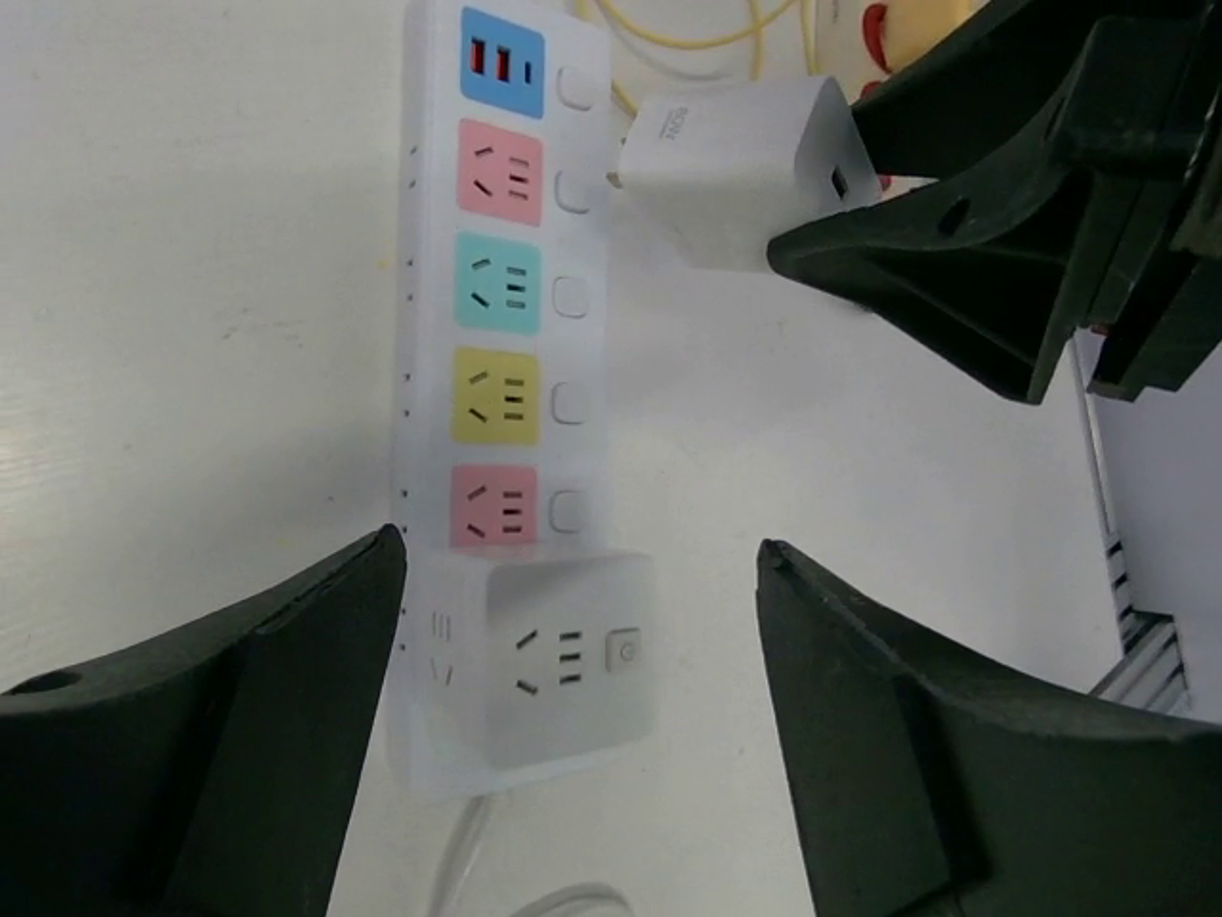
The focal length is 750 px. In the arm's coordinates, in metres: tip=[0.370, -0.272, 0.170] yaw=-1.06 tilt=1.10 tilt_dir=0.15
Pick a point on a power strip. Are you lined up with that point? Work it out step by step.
Power strip: pixel (520, 667)
Where the gripper would land if lowered vertically: (360, 546)
Error right in the picture ~ 0.023 m
Error up in the picture ~ -0.033 m
Picture right, in the arm's axes = (cos(yaw), sin(yaw)) = (cos(-1.06), sin(-1.06)) = (0.489, -0.872)
Picture up, in the arm's axes = (-sin(yaw), cos(yaw)) = (0.872, 0.489)
Move = error right * picture right + error up * picture up = 0.023 * (0.489, -0.872) + (-0.033) * (0.872, 0.489) = (-0.018, -0.036) m
Goal = tip + move = (0.370, -0.272) + (-0.018, -0.036) = (0.352, -0.308) m
Distance to move = sqrt((-0.018)**2 + (-0.036)**2) = 0.040 m
Lined up (within 0.02 m)? 0.040 >= 0.02, so no
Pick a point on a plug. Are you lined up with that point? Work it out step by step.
Plug: pixel (728, 167)
Where the gripper would land if lowered vertically: (360, 546)
Error right in the picture ~ 0.045 m
Error up in the picture ~ 0.096 m
Picture right, in the arm's axes = (cos(yaw), sin(yaw)) = (cos(-1.06), sin(-1.06)) = (0.489, -0.872)
Picture up, in the arm's axes = (-sin(yaw), cos(yaw)) = (0.872, 0.489)
Move = error right * picture right + error up * picture up = 0.045 * (0.489, -0.872) + 0.096 * (0.872, 0.489) = (0.106, 0.008) m
Goal = tip + move = (0.370, -0.272) + (0.106, 0.008) = (0.476, -0.264) m
Distance to move = sqrt(0.106**2 + 0.008**2) = 0.106 m
Lined up (within 0.02 m)? 0.106 >= 0.02, so no
